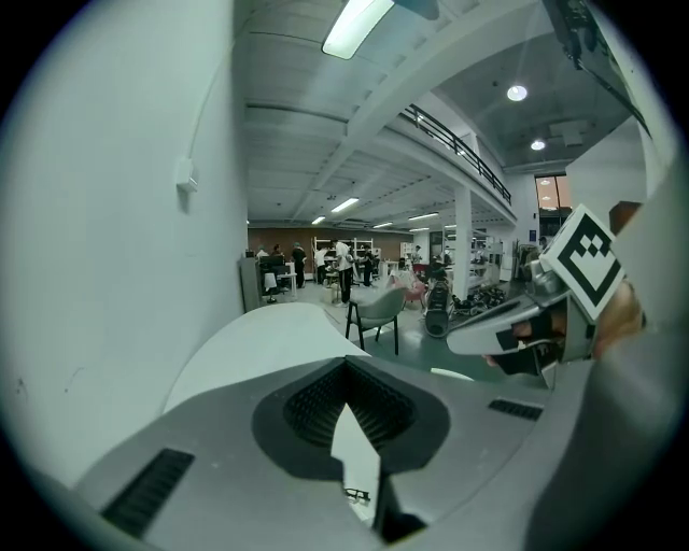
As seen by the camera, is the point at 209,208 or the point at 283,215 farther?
the point at 283,215

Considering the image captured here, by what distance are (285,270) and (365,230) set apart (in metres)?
2.838

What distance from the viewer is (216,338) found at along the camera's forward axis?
0.515m

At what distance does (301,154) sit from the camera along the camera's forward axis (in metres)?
2.089

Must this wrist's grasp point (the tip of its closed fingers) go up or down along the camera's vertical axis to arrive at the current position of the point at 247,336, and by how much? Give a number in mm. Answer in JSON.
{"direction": "down", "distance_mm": 175}

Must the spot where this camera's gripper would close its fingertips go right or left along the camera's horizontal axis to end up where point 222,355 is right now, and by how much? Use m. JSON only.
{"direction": "left", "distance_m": 0.390}

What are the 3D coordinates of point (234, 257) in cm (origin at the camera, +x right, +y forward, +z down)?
(-90.4, 120.7, -16.3)

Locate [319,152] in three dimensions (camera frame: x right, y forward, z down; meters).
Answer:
(-0.355, 2.079, -1.874)

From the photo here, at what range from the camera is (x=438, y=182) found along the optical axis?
8.894ft

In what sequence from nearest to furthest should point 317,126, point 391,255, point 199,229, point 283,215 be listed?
point 199,229
point 317,126
point 283,215
point 391,255

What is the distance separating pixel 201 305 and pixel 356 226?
505.1 centimetres

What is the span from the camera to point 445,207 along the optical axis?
429.3cm

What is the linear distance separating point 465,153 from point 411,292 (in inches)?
145.34

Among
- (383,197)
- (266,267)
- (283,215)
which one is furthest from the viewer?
(283,215)

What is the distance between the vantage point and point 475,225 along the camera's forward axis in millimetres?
5372

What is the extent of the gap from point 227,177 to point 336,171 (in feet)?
7.667

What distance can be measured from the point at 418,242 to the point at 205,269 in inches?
240.42

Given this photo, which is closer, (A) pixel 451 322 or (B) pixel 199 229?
(B) pixel 199 229

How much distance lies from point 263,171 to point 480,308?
4535 mm

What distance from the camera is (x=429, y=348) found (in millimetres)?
1660

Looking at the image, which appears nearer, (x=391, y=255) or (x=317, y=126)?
(x=317, y=126)

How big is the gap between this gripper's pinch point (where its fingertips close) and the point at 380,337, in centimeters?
204.0

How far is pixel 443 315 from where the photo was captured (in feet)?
6.594

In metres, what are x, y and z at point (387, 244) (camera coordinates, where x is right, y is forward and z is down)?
(1.528, 5.495, -1.127)

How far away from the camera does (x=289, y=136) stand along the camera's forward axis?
1640 mm

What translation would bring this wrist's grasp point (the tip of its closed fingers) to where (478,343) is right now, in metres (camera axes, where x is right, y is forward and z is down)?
(0.116, 0.007, 0.008)

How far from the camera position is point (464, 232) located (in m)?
2.676
